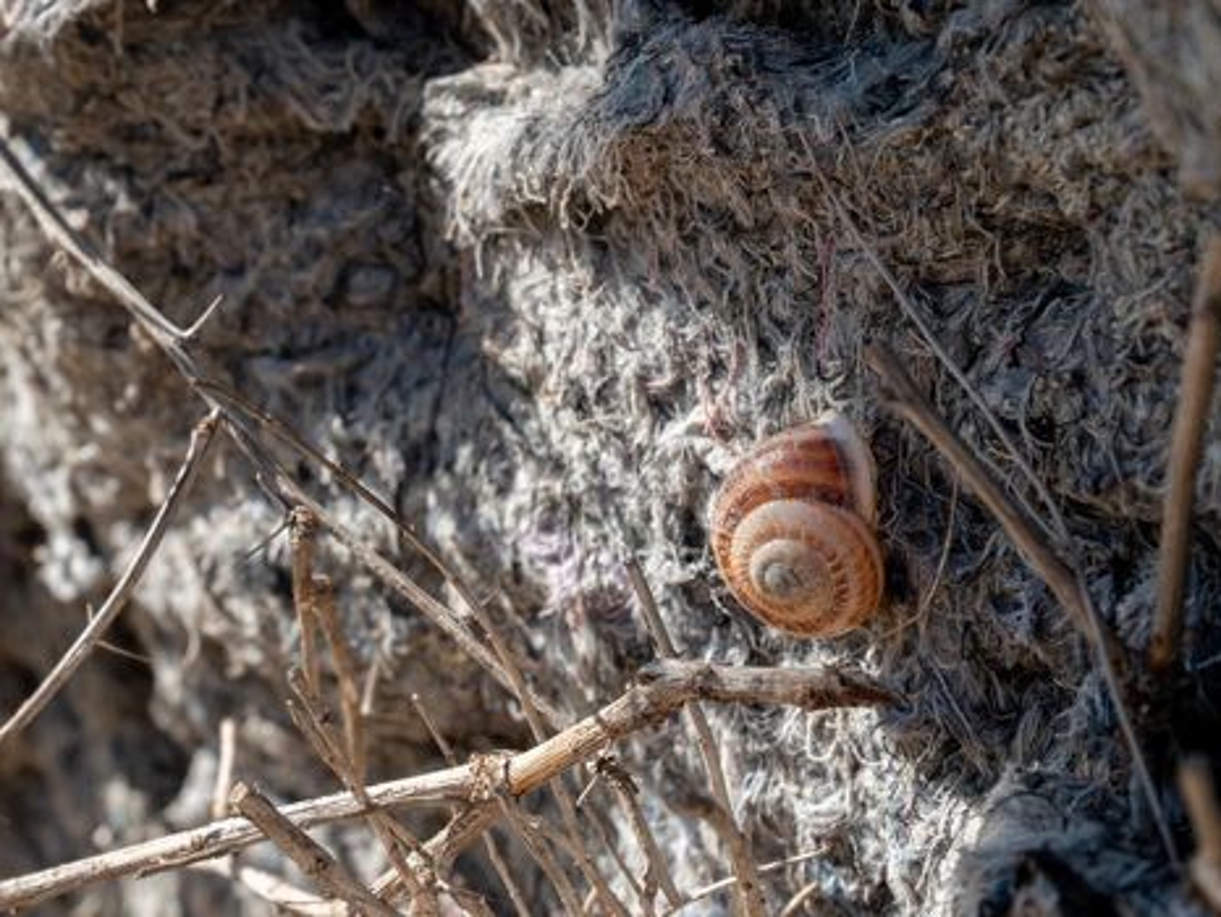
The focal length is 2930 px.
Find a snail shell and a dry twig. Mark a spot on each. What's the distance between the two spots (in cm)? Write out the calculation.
Snail shell: pixel (803, 530), depth ~ 40.2 cm
Dry twig: pixel (43, 690), depth ~ 43.5 cm
Difference across the image ~ 11.1 cm
Depth difference = 43.5 - 40.2 = 3.3 cm
Distance = sqrt(difference across the image**2 + depth difference**2) = sqrt(11.1**2 + 3.3**2) = 11.6 cm
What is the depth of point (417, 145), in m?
0.478
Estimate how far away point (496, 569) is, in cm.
47.1
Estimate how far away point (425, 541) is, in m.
0.482
